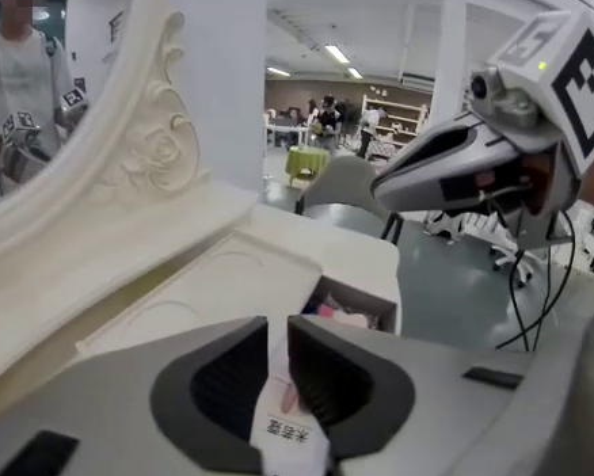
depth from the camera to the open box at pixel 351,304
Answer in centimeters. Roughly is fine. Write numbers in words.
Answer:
twenty-four centimetres
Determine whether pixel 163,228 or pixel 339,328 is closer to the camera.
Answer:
pixel 339,328
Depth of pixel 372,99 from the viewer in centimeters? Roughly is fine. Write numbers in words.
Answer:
three hundred eighty-five centimetres
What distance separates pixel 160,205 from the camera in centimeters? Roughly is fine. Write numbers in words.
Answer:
thirty centimetres
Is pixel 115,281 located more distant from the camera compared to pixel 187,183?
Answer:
no
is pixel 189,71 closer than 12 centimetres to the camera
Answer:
no
